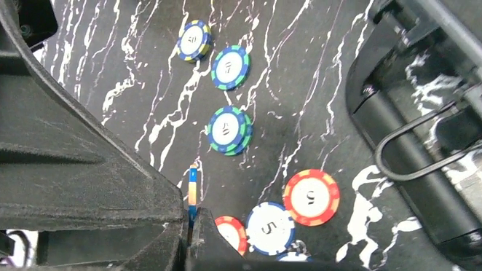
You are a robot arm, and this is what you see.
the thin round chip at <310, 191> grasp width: 3.9 centimeters.
